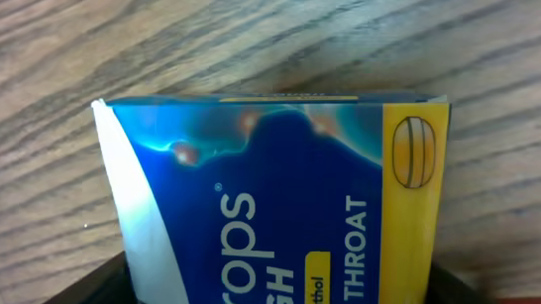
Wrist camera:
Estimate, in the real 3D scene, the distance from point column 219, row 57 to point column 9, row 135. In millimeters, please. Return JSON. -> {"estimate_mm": 90}
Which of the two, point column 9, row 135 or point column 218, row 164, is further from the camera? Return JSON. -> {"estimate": "point column 9, row 135"}
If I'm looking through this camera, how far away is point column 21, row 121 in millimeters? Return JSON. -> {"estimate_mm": 120}
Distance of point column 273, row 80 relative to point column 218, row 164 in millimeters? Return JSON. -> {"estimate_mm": 45}
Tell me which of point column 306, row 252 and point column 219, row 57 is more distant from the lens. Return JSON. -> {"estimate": "point column 219, row 57"}
